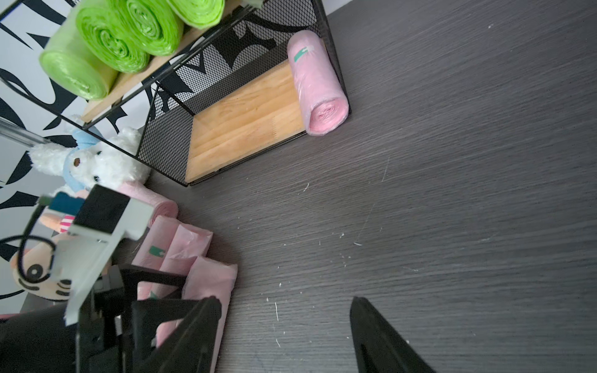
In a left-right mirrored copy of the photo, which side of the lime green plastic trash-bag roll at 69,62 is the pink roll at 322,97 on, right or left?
Left.

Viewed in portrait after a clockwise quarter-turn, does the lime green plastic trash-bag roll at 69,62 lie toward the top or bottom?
Top.

